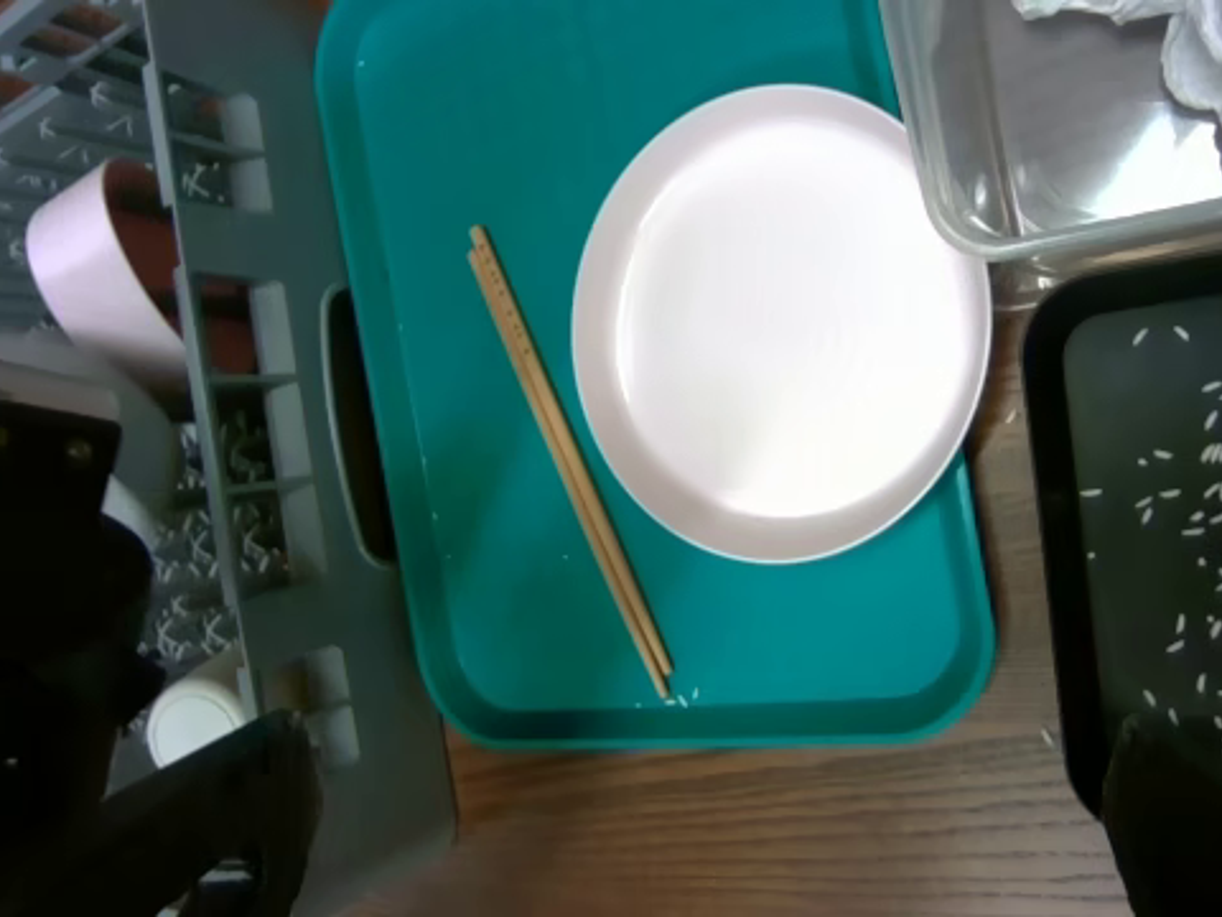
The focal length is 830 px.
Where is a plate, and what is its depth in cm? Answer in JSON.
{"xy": [777, 322], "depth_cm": 34.9}
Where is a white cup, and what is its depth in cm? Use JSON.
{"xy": [192, 719], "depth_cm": 39.1}
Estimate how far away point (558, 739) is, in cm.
41.1
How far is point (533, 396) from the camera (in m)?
0.41
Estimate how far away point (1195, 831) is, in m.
0.08
